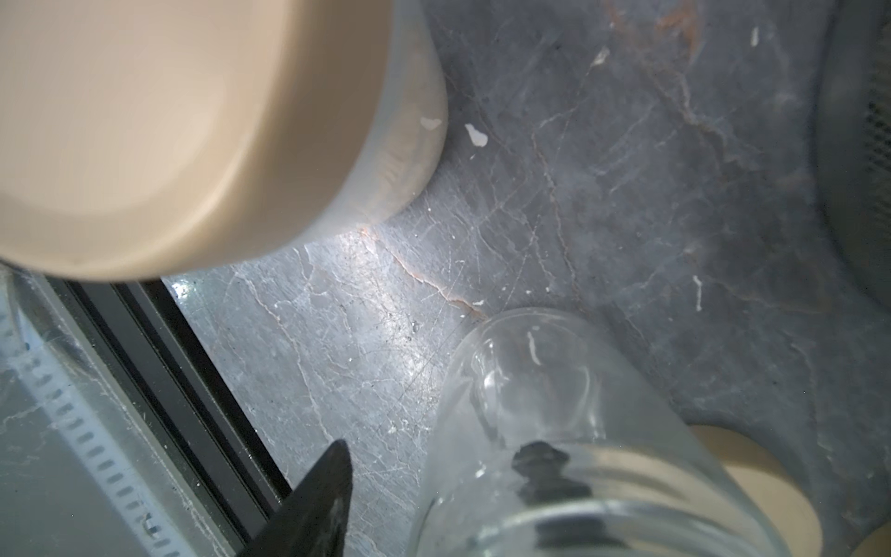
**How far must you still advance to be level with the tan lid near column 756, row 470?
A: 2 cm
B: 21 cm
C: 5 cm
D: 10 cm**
A

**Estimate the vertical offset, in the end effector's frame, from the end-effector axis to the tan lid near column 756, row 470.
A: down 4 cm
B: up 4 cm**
A

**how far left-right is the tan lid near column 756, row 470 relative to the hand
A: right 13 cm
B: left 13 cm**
A

